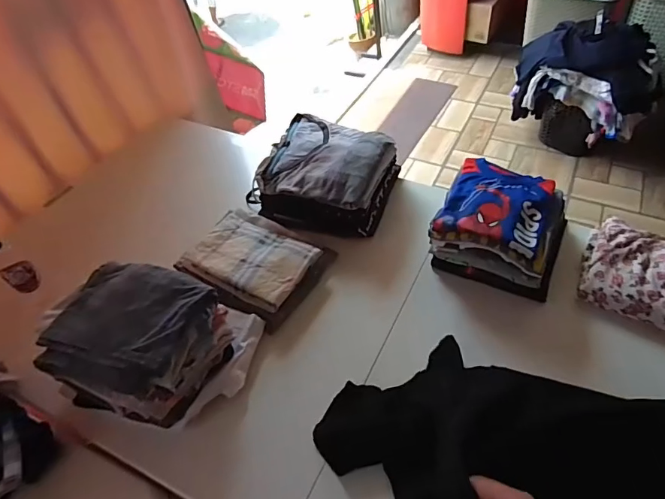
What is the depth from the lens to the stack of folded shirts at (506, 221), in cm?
85.0
